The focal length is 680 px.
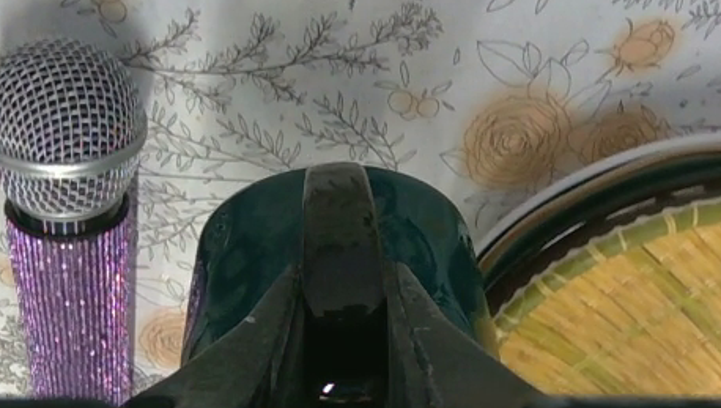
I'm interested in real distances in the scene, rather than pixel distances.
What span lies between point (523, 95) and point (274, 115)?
0.091m

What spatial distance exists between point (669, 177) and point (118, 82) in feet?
0.584

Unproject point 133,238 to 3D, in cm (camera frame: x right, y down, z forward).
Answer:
(-9.0, 1.4, 26.7)

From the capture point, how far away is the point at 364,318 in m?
0.121

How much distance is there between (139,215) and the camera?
268mm

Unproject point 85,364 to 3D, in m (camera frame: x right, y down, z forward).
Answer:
(-0.105, 0.061, 0.259)

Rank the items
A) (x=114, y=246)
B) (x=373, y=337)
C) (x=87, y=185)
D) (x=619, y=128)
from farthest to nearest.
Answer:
(x=619, y=128), (x=114, y=246), (x=87, y=185), (x=373, y=337)

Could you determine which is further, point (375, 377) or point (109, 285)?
point (109, 285)

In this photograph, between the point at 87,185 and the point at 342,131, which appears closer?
the point at 87,185

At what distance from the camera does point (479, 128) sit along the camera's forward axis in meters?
0.255

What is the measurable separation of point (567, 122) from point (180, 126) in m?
0.144

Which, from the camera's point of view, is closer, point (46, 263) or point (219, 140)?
point (46, 263)

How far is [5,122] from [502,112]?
6.51 inches

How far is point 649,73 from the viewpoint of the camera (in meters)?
0.246

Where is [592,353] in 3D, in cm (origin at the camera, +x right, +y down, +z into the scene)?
(9.0, 5.8, 26.7)

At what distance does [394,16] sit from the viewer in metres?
0.226

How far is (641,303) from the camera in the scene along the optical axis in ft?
0.823

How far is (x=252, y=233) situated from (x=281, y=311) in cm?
6.5

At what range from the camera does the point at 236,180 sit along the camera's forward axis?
0.858ft

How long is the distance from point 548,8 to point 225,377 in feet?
0.619

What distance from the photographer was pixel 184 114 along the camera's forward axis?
24.3cm

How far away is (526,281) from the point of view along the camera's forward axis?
9.04 inches

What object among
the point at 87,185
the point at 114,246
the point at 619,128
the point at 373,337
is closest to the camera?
the point at 373,337
